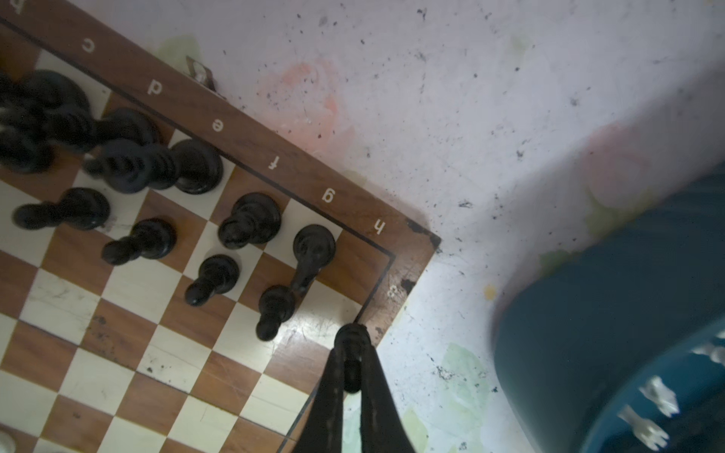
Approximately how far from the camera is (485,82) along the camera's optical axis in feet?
0.393

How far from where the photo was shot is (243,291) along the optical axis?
11.3cm

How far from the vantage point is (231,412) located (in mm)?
124

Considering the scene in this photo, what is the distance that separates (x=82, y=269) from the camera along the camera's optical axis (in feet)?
0.351

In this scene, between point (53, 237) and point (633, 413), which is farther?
point (633, 413)

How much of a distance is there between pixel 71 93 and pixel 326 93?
0.305 ft

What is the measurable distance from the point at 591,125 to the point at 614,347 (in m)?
0.100

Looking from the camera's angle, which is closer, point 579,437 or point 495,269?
point 579,437

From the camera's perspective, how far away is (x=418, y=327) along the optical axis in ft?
0.461

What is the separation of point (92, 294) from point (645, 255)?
0.234 meters

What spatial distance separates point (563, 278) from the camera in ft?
0.405

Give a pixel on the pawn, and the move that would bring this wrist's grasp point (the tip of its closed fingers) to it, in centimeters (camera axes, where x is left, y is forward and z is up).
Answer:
(275, 310), offset (3.2, 1.2, 1.5)

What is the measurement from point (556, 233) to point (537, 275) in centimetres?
2.3

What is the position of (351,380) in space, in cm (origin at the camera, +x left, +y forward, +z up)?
(0.1, 8.4, -5.0)

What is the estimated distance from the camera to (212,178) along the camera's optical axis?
9.9 cm

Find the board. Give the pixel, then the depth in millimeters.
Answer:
(251, 131), 103 millimeters

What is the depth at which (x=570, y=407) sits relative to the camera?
83 millimetres

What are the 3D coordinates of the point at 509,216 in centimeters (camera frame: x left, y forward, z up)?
(-8.1, 13.2, 0.1)
